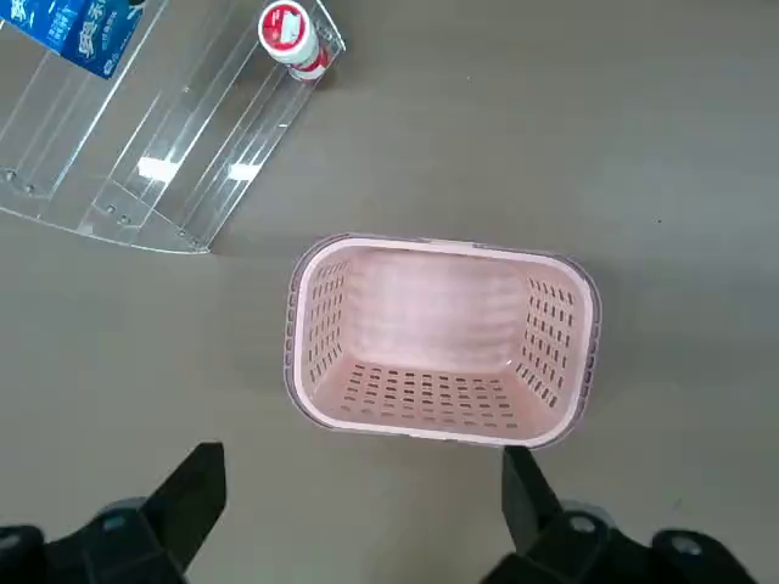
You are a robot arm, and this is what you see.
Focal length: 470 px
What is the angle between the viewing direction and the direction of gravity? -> 9 deg.
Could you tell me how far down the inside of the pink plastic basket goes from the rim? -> 6.7 inches.
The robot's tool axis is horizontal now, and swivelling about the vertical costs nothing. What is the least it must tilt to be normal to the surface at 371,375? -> 7 deg.
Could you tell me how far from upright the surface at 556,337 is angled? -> 5 deg.
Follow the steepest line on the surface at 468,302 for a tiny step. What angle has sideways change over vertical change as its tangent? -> 89 deg.
